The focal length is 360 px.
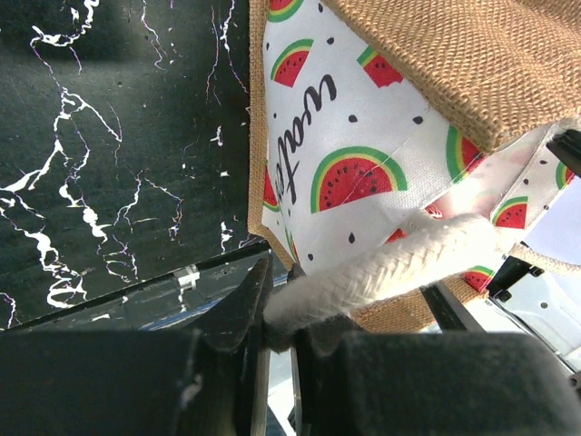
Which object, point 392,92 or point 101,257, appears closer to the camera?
point 392,92

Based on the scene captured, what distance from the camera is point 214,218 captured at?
0.30 metres

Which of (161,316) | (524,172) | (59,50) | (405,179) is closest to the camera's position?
(405,179)

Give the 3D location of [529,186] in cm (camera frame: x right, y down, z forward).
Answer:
(17.9, -2.5, 25.7)

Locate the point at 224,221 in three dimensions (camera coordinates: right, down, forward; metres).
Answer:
(-0.051, 0.001, 0.308)

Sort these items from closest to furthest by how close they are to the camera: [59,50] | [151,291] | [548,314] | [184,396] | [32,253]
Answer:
[184,396], [59,50], [32,253], [151,291], [548,314]

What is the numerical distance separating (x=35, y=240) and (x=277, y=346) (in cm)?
21.3

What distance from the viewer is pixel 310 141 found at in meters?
0.17

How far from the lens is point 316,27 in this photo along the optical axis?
0.539 ft

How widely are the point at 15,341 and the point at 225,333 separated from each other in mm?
42

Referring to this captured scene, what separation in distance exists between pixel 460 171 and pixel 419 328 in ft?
0.54

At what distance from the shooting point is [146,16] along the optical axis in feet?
0.57

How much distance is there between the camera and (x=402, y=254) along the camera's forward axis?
0.228ft

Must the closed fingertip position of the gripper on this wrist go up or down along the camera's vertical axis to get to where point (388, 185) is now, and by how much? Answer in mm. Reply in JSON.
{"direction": "up", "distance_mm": 32}

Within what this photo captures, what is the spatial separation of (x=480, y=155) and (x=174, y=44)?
16.1cm

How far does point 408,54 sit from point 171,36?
4.84 inches

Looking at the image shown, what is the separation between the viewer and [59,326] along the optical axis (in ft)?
0.98

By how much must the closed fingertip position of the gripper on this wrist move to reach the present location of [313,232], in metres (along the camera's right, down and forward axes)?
(0.016, -0.013, 0.019)

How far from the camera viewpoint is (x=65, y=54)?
0.549 feet

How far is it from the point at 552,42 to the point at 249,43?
15.1 centimetres

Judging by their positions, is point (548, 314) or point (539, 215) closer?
point (539, 215)

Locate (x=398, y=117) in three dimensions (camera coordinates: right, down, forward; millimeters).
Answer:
(45, -40, 138)

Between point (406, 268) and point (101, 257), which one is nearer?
point (406, 268)

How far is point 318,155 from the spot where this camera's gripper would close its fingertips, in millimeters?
54

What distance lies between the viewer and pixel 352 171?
15.0 cm

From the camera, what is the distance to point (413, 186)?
134 millimetres

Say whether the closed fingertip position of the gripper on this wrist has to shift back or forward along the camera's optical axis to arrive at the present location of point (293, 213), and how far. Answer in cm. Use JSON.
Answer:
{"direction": "forward", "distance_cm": 3.4}
